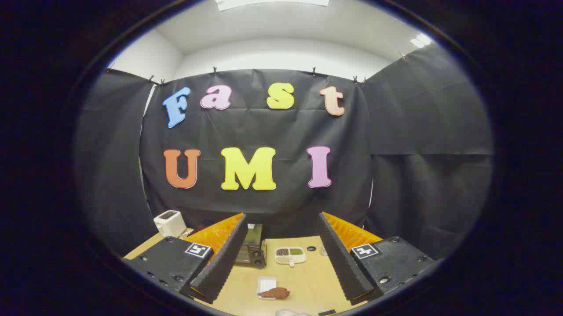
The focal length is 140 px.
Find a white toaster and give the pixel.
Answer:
(169, 223)

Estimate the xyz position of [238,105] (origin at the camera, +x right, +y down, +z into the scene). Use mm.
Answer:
(-325, -431, 865)

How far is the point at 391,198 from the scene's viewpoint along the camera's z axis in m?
0.70

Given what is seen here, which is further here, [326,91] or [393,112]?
[326,91]

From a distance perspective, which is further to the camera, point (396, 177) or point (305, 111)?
point (305, 111)

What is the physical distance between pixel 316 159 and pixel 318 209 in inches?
15.48

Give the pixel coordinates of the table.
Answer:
[308, 281]

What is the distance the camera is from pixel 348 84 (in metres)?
0.91

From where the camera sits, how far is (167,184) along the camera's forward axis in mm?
754

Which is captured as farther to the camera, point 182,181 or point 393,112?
point 182,181

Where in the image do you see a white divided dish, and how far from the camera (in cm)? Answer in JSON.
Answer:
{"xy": [290, 256], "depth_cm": 57.5}

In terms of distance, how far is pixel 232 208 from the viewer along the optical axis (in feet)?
2.75

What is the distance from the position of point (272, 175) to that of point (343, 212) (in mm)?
597

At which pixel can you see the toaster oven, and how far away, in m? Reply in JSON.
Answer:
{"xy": [251, 250], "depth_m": 0.428}

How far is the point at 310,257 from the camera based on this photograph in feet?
1.86

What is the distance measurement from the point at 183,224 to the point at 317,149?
43.82 inches

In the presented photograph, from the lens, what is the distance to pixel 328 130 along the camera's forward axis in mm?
909

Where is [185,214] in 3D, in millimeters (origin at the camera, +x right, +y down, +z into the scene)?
(-737, 462, 767)

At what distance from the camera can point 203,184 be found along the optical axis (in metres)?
0.82

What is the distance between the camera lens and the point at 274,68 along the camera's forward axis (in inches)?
34.75

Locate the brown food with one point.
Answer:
(275,292)

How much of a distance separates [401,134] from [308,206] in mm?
820
